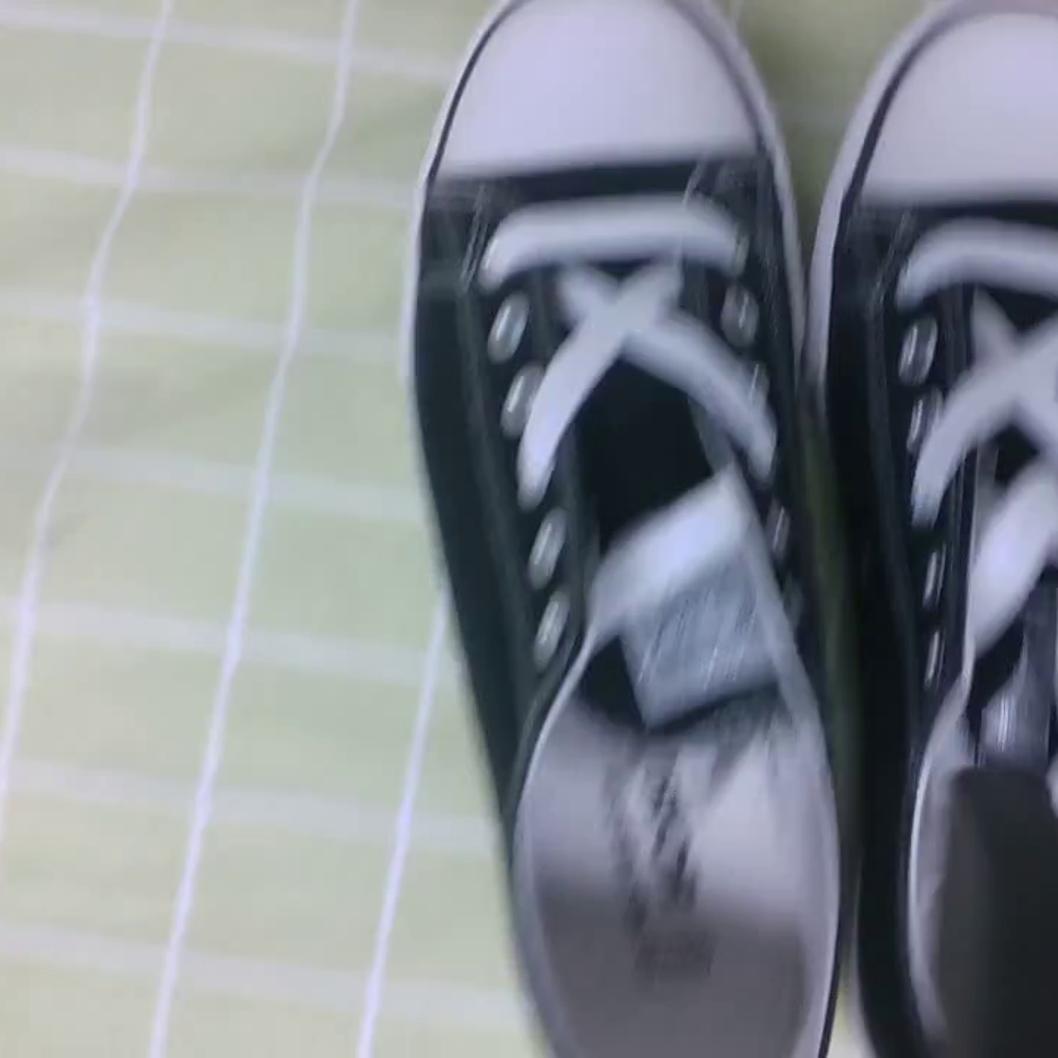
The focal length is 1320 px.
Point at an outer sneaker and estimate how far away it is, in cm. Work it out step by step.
Pixel: (604, 325)
Edges: (442, 544), (807, 517)
Span in pixels = √((807 - 442)² + (544 - 517)²) = 366 px
Actual span ≈ 7.4 cm
Depth = focal length · actual span / span in pixels = 1320 · 7.4 / 366 = 26.7 cm
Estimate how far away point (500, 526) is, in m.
0.261
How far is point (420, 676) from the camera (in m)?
0.325
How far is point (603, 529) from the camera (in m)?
0.251
